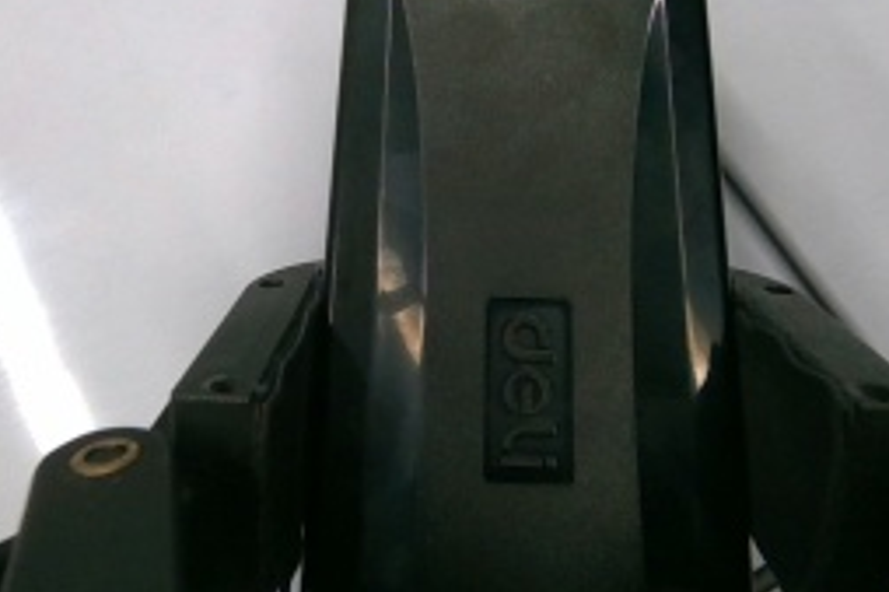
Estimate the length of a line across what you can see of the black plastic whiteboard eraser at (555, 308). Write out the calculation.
Real span ≈ 4.2 cm
Edges: (330, 308), (726, 308)
Span in pixels = 726 - 330 = 396 px
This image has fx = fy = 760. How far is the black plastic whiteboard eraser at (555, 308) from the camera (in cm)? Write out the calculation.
Distance = focal length * real span / span in pixels = 760 * 4.2 / 396 = 8.1 cm
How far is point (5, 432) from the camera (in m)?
0.115
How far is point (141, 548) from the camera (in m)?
0.052
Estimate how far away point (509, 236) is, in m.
0.082
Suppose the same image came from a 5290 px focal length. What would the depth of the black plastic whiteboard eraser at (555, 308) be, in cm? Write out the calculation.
Distance = focal length * real span / span in pixels = 5290 * 4.2 / 396 = 56.1 cm
